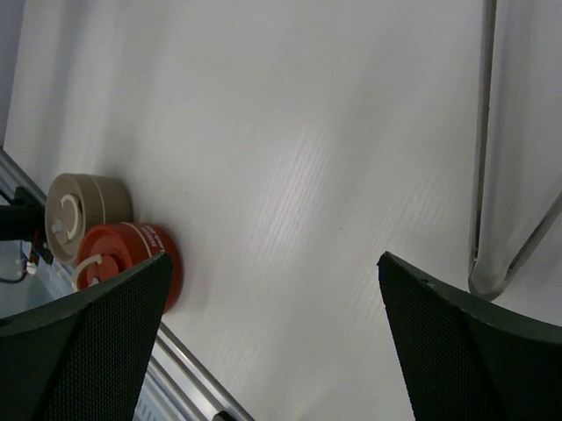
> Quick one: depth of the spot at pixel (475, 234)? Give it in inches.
8.6 inches
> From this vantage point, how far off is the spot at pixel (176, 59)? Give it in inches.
15.5 inches
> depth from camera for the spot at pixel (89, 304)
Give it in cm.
8.8 centimetres
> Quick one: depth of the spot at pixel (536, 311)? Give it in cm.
20.1 centimetres
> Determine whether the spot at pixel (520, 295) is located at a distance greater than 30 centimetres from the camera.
no
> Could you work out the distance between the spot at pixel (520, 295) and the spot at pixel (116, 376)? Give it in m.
0.219 metres
